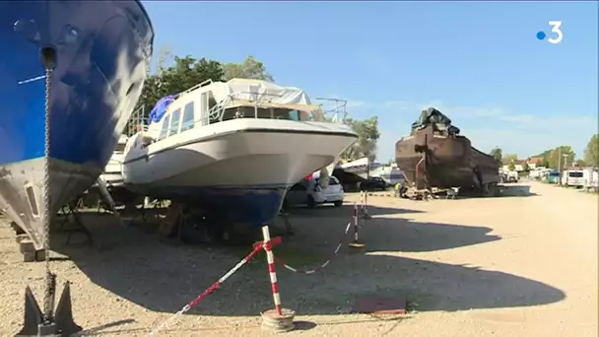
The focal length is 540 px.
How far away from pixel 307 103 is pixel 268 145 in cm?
196

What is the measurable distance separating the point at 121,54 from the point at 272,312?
3.99 metres

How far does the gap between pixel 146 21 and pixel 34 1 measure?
1.99m

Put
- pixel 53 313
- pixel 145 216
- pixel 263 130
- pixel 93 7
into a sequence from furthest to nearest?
pixel 145 216
pixel 263 130
pixel 93 7
pixel 53 313

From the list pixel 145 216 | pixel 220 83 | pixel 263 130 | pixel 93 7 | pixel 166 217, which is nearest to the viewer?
pixel 93 7

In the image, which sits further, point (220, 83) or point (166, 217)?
point (166, 217)

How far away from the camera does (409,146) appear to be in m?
30.7

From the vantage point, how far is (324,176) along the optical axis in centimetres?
1252

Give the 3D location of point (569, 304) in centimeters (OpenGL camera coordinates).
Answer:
(317, -160, -636)

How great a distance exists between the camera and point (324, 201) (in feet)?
72.3

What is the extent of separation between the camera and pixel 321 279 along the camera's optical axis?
25.9 ft

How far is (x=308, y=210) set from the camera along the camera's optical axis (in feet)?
67.4

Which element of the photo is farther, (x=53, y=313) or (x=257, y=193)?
(x=257, y=193)

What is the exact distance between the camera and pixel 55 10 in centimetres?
596

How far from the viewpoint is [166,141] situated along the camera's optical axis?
10.6m

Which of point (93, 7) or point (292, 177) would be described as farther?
point (292, 177)

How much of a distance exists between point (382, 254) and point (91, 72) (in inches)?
234

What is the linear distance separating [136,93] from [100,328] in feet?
15.6

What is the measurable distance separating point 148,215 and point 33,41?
10.3 metres

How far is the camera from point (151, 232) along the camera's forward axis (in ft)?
41.6

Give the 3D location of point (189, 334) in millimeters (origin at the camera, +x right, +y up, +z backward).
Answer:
(-1066, -1610, -5266)

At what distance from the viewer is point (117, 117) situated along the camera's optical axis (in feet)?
28.6

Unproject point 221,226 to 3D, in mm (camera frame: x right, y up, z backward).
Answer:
(-1624, -1195, -11258)
